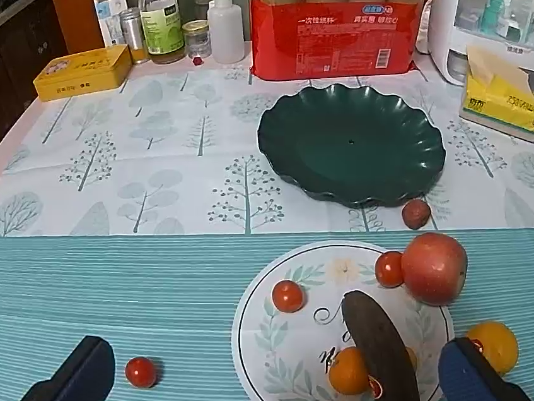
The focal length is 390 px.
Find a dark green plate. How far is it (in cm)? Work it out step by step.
Pixel: (349, 145)
Endpoints: (259, 121), (442, 167)
Size in pixels = √((442 - 259)² + (167 - 121)²) = 189 px
Real size ≈ 24.0 cm
Distance from the camera = focal length × real size / size in pixels = 390 × 24.0 / 189 = 49.5 cm
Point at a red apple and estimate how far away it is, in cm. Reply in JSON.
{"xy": [433, 262], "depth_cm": 30.8}
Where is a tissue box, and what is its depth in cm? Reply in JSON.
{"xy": [90, 71], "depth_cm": 60.3}
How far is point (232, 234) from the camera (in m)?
0.41
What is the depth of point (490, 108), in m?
0.50
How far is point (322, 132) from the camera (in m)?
0.51
